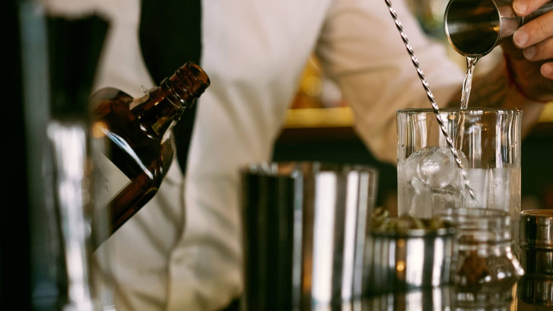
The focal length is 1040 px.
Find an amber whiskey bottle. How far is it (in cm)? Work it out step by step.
Position in the image: (140, 140)
Edges: (110, 232), (188, 62)
Apparent size = √((188 − 110)² + (232 − 62)²) = 187 px
True size ≈ 12.4 cm
Distance = focal length × true size / apparent size = 1040 × 12.4 / 187 = 69.0 cm
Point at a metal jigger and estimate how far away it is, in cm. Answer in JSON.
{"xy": [483, 21], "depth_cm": 81.7}
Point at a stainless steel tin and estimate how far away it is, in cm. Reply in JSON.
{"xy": [304, 231], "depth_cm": 63.7}
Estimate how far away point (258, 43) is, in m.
1.251
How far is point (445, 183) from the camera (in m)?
0.741
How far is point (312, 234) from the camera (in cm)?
63.9
